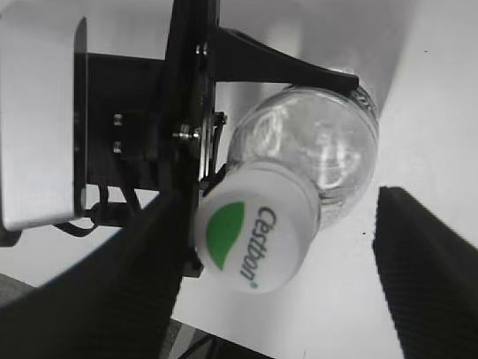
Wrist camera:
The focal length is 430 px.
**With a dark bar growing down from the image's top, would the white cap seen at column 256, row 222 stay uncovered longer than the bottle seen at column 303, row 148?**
yes

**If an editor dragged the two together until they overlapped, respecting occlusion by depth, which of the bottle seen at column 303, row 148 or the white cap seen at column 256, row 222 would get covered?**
the bottle

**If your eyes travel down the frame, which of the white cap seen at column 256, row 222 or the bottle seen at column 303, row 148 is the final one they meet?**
the white cap

